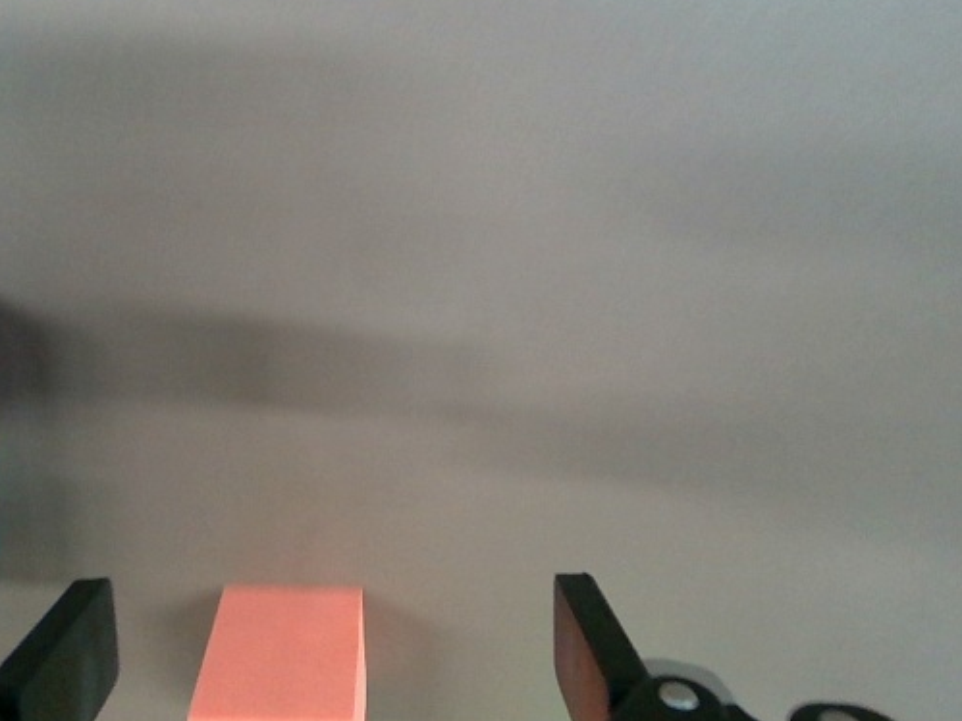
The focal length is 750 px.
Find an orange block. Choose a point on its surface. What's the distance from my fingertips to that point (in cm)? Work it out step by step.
Where the fingertips would meet: at (337, 585), depth ≈ 16.4 cm
Orange block: at (276, 706), depth ≈ 25.9 cm
Forward = object depth - fingertip depth = 25.9 - 16.4 = 9.5 cm
Right of the fingertips ≈ -2.7 cm
Down from the fingertips ≈ 7.7 cm
Distance = √(forward² + right² + down²) = √(9.5² + (-2.7)² + 7.7²) = 12.5 cm
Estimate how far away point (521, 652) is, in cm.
32.2
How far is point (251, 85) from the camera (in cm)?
22.5
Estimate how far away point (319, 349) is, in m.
0.263
